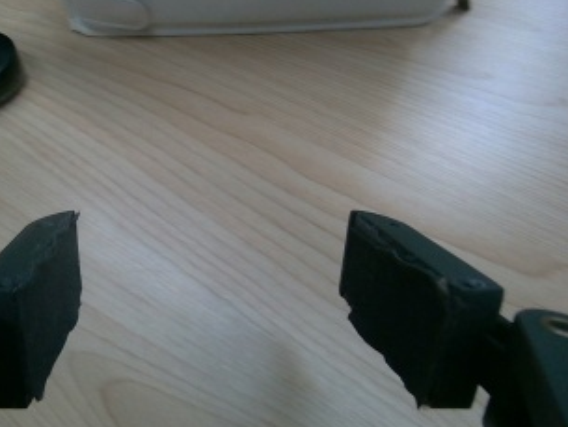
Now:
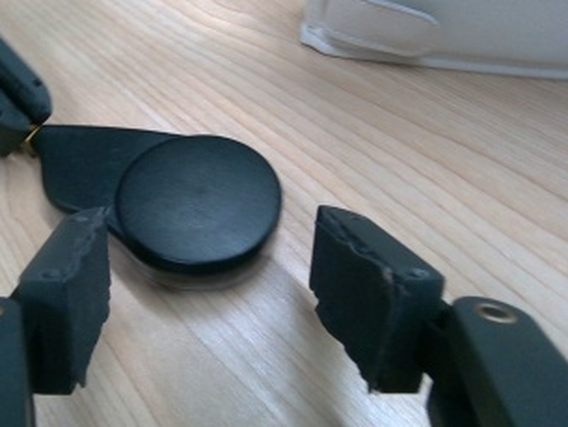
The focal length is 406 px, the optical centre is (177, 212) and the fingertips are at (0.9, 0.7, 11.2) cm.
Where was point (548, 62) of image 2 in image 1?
[229, 23]
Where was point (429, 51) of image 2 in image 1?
[147, 24]
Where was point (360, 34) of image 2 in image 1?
[101, 18]
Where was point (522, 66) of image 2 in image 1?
[217, 27]
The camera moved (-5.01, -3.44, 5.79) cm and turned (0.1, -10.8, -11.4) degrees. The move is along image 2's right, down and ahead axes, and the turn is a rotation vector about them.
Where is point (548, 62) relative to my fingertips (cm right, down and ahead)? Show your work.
In image 1: (229, 23)
Lens distortion: small
With the camera's turn undone = (229, 23) rotated by (-0.1, 10.8, 11.4) degrees = (348, 37)
Parallax in x = 348 − 548 = -200 px
Pixels from centre = 348 − 177 = 171 px
Depth = (focal length × move right − pixels from centre × move ahead) ÷ parallax = (406 × (-5.01) − 171 × 5.79) ÷ (-200) = (-2034.06 − 990.09) ÷ (-200) = -3024.15 ÷ (-200) = 15.1 cm
Right of the camera = (x − centre x) × depth ÷ focal length = (548 − 177) × 15.1 ÷ 406 = 13.8 cm
Down from the camera = (y − centre y) × depth ÷ focal length = (62 − 212) × 15.1 ÷ 406 = -5.6 cm
Offset = (right, down, depth) − fingertips = (13.8, -5.6, 15.1) − (0.9, 0.7, 11.2) = (12.9, -6.3, 3.9) cm
Is that point where the fingertips would close? no
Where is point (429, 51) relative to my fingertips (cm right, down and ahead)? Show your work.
In image 1: (147, 24)
Lens distortion: small
With the camera's turn undone = (147, 24) rotated by (-0.1, 10.8, 11.4) degrees = (262, 28)
Parallax in x = 262 − 429 = -167 px
Pixels from centre = 262 − 177 = 85 px
Depth = (focal length × move right − pixels from centre × move ahead) ÷ parallax = (406 × (-5.01) − 85 × 5.79) ÷ (-167) = (-2034.06 − 492.15) ÷ (-167) = -2526.21 ÷ (-167) = 15.1 cm
Right of the camera = (x − centre x) × depth ÷ focal length = (429 − 177) × 15.1 ÷ 406 = 9.4 cm
Down from the camera = (y − centre y) × depth ÷ focal length = (51 − 212) × 15.1 ÷ 406 = -6.0 cm
Offset = (right, down, depth) − fingertips = (9.4, -6.0, 15.1) − (0.9, 0.7, 11.2) = (8.5, -6.7, 3.9) cm
Is that point where the fingertips would close? no
